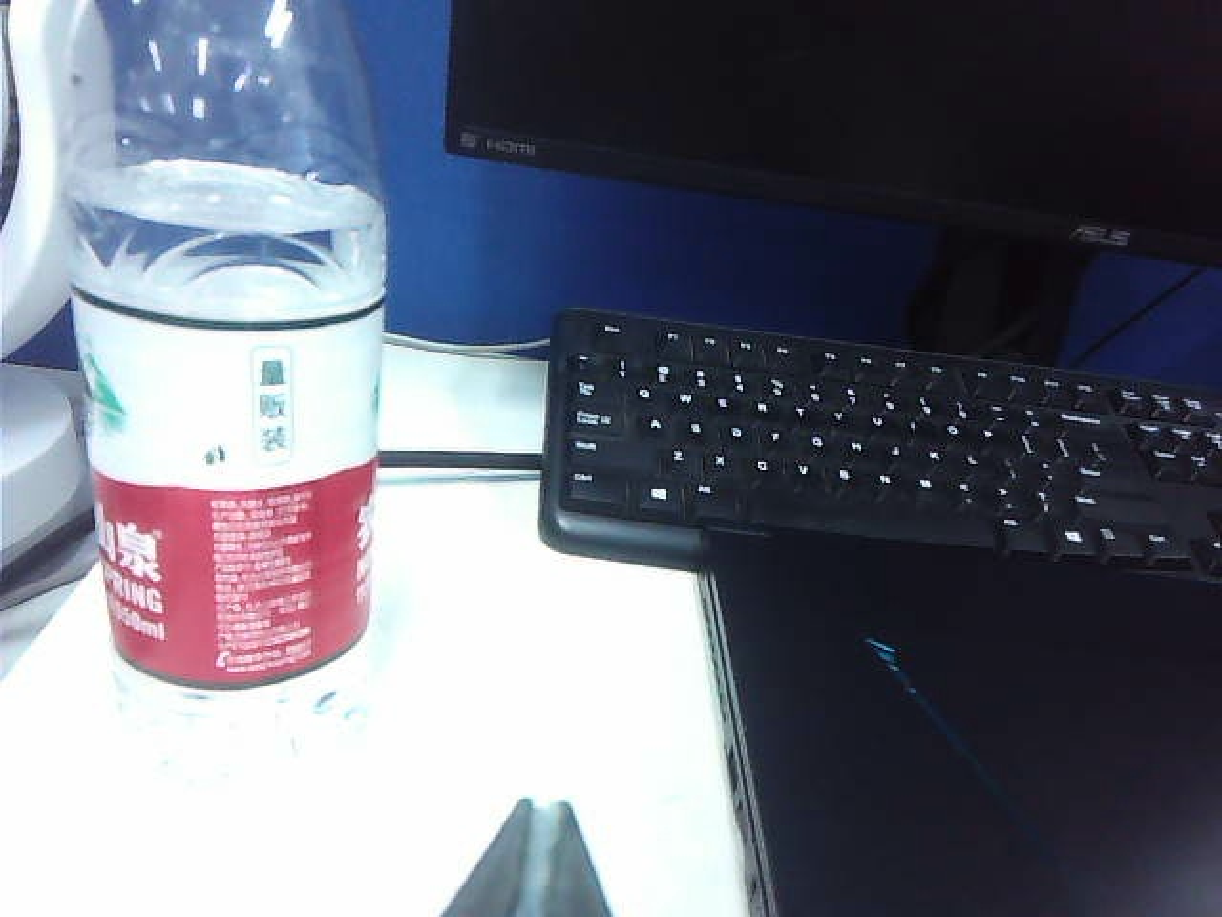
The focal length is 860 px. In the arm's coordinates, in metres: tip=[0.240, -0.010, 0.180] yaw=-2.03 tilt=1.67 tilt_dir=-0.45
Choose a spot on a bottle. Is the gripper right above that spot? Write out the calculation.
Bottle: pixel (222, 190)
Spot straight below the gripper: below the picture
Offset right in the picture ≈ -0.073 m
Offset up in the picture ≈ 0.099 m
Picture right, in the arm's axes = (cos(yaw), sin(yaw)) = (cos(-2.03), sin(-2.03)) = (-0.443, -0.896)
Picture up, in the arm's axes = (-sin(yaw), cos(yaw)) = (0.896, -0.443)
Move = offset right × picture right + offset up × picture up = -0.073 × (-0.443, -0.896) + 0.099 × (0.896, -0.443) = (0.121, 0.022) m
Target = tip + move = (0.240, -0.010) + (0.121, 0.022) = (0.361, 0.012) m
Length of the move = √(0.121² + 0.022²) = 0.123 m
Lined up (within 0.02 m)? 0.123 ≥ 0.02, so no
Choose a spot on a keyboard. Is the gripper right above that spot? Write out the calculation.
Keyboard: pixel (690, 430)
Spot straight below the gripper: below the picture
Offset right in the picture ≈ 0.044 m
Offset up in the picture ≈ 0.288 m
Picture right, in the arm's axes = (cos(yaw), sin(yaw)) = (cos(-2.03), sin(-2.03)) = (-0.443, -0.896)
Picture up, in the arm's axes = (-sin(yaw), cos(yaw)) = (0.896, -0.443)
Move = offset right × picture right + offset up × picture up = 0.044 × (-0.443, -0.896) + 0.288 × (0.896, -0.443) = (0.239, -0.167) m
Target = tip + move = (0.240, -0.010) + (0.239, -0.167) = (0.479, -0.177) m
Length of the move = √(0.239² + (-0.167)²) = 0.292 m
Lined up (within 0.02 m)? 0.292 ≥ 0.02, so no
